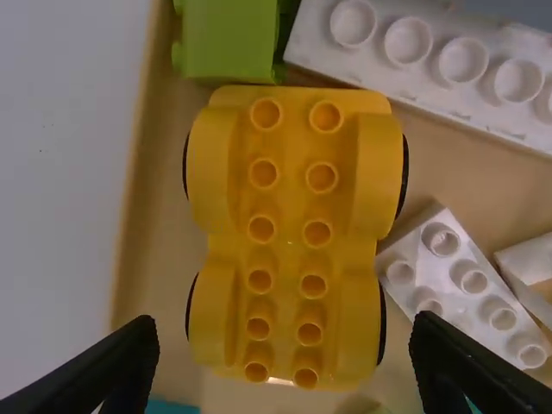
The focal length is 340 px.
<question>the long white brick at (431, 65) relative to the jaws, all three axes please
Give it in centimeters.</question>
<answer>4.3 cm to the right; 6.8 cm up; 3.6 cm forward</answer>
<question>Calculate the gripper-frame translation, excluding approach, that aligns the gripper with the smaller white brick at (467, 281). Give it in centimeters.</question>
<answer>6.0 cm to the right; 0.3 cm up</answer>
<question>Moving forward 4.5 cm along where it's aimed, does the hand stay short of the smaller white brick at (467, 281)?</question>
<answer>no</answer>
